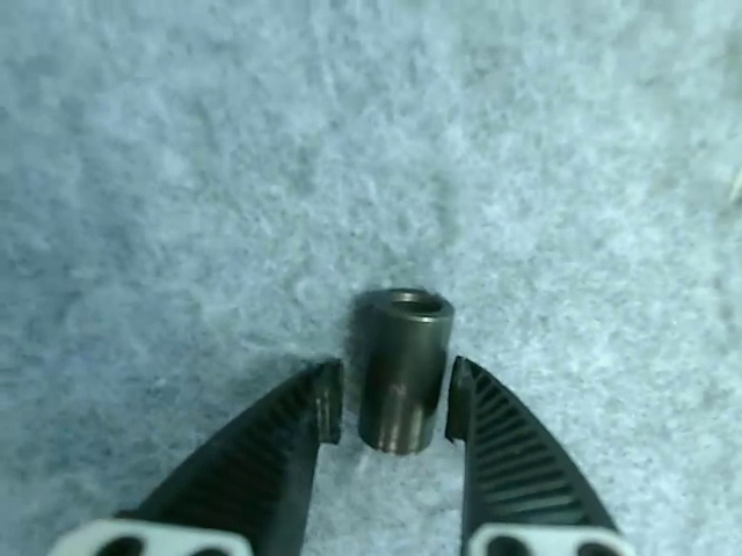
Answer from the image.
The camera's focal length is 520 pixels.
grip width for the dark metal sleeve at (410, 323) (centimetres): 1.7
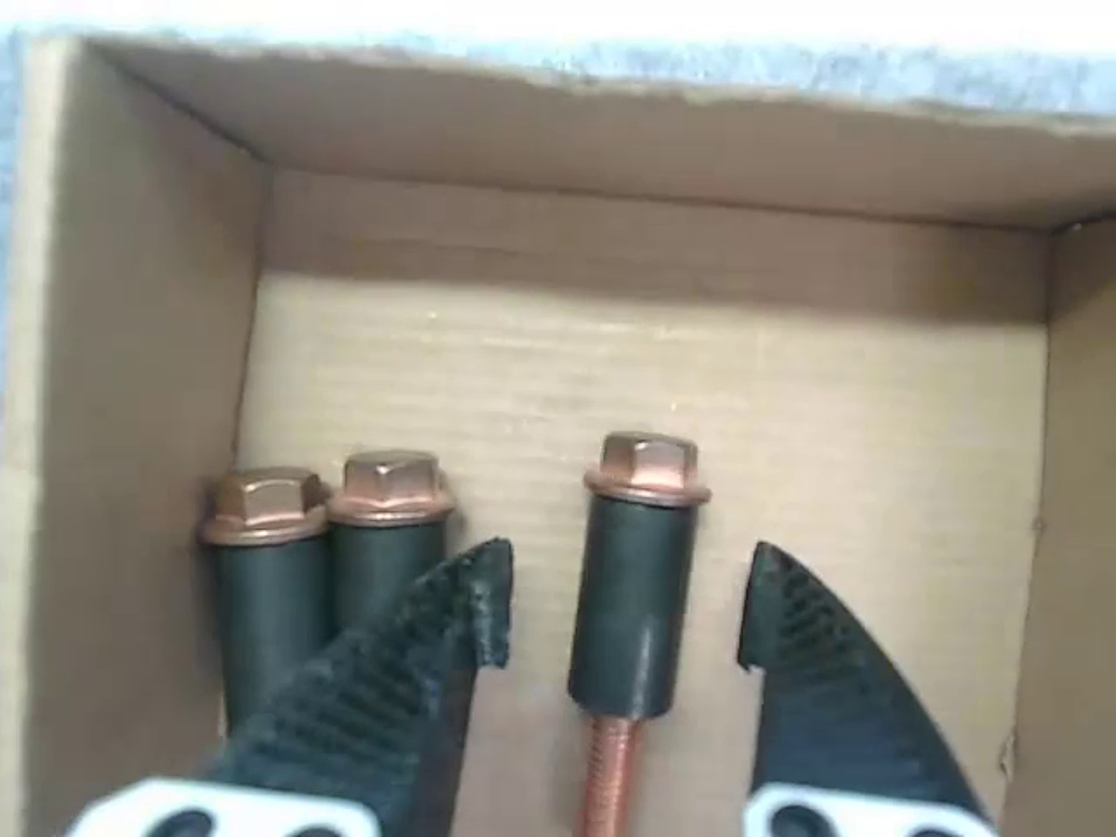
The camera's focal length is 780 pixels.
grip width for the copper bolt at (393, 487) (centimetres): 1.6
